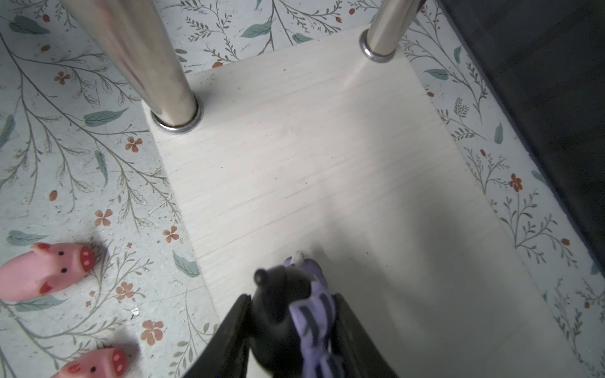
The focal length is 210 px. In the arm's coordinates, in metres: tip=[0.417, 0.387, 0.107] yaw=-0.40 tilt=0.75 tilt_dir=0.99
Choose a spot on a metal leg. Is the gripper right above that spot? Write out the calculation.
Metal leg: at (123, 24)
Where the gripper would land: (289, 305)
Gap right in the image: about -0.065 m
Gap up in the image: about 0.093 m
Image right, in the arm's axes = (cos(yaw), sin(yaw)) = (cos(-0.40), sin(-0.40)) = (0.921, -0.389)
Image up, in the arm's axes = (-sin(yaw), cos(yaw)) = (0.389, 0.921)
Move = gap right * image right + gap up * image up = -0.065 * (0.921, -0.389) + 0.093 * (0.389, 0.921) = (-0.024, 0.111) m
Target = tip + move = (0.417, 0.387) + (-0.024, 0.111) = (0.393, 0.498) m
Distance to move = sqrt((-0.024)^2 + 0.111^2) = 0.114 m
Lined up (within 0.02 m)? 0.114 >= 0.02, so no
